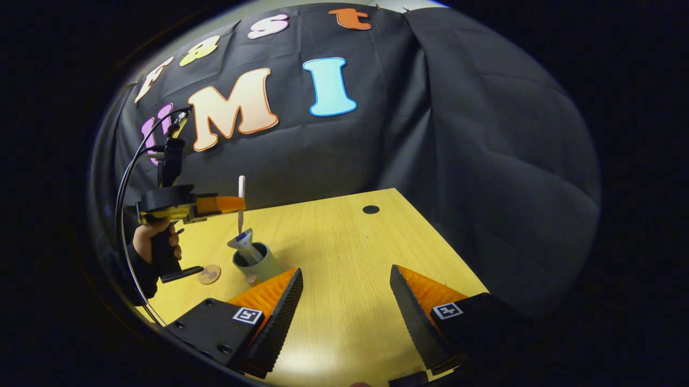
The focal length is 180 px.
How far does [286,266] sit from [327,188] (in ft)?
1.344

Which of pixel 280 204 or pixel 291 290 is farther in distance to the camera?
pixel 280 204

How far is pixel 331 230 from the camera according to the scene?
1.563 feet

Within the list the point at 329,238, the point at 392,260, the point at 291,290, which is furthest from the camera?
the point at 329,238

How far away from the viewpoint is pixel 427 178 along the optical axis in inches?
29.04

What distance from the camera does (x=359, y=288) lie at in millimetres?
280

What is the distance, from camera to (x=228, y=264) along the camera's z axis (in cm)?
33.8

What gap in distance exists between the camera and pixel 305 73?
0.480m

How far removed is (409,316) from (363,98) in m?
0.711

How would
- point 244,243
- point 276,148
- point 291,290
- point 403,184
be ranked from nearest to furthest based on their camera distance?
point 291,290 → point 244,243 → point 276,148 → point 403,184

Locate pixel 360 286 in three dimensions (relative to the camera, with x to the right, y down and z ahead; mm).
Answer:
(28, 189, 286)

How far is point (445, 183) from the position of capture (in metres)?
0.691

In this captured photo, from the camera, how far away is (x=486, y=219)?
504 millimetres

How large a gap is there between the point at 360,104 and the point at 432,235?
1.872 feet

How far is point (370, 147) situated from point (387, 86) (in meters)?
0.318

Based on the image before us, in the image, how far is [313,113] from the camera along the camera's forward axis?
1.807 ft

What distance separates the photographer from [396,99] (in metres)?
0.586

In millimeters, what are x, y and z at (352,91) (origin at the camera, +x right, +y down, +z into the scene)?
(26, -465, 542)

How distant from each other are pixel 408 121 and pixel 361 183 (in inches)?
14.37

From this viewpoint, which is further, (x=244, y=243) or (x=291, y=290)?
(x=244, y=243)

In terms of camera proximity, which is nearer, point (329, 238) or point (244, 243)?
point (244, 243)

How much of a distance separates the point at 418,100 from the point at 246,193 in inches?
33.98

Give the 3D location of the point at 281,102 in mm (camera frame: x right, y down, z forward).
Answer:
(-237, -401, 513)
